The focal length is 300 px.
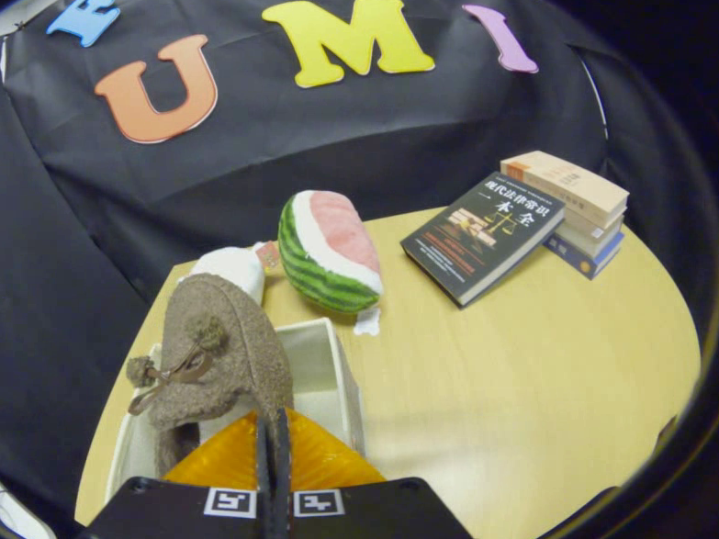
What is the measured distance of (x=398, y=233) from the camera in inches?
25.89

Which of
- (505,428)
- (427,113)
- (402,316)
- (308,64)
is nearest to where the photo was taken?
(505,428)

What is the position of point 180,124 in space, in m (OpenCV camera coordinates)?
(-0.411, -0.428, 0.548)

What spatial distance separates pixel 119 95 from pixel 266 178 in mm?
513

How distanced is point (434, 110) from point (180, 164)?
67.7 centimetres

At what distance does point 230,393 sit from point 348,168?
68.4 cm

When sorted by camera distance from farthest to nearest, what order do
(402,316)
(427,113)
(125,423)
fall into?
(427,113) → (402,316) → (125,423)

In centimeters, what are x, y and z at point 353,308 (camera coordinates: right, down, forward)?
(-0.8, 6.3, 41.4)

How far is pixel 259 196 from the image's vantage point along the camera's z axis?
0.707 m

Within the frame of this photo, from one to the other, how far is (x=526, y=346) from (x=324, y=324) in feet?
0.995

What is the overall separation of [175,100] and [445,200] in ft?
2.569

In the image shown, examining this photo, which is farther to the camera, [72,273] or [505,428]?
[72,273]

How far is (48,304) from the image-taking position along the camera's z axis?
0.456 m

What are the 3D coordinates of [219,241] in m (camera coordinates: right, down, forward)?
(-0.390, -0.096, 0.762)

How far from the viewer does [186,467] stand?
68 millimetres

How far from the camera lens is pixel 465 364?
1.160ft

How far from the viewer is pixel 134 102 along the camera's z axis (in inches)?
18.37

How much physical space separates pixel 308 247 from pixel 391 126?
0.475 metres

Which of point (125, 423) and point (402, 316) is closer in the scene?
point (125, 423)

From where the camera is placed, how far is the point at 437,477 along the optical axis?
0.754 feet

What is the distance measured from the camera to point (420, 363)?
1.208 feet

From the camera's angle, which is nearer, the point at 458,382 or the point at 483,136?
the point at 458,382

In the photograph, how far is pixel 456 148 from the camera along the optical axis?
716mm
